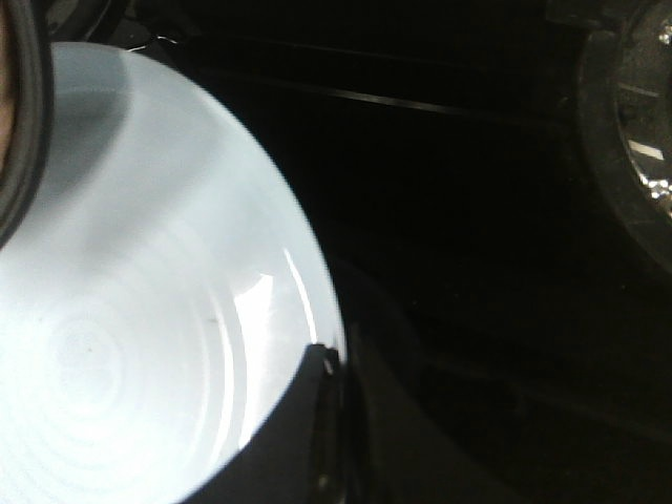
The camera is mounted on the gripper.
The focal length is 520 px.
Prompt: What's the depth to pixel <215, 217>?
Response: About 0.133 meters.

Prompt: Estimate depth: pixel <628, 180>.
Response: About 0.188 meters from the camera.

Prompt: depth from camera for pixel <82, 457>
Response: I'd say 0.144 meters.

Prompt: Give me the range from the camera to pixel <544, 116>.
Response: About 0.213 meters from the camera.

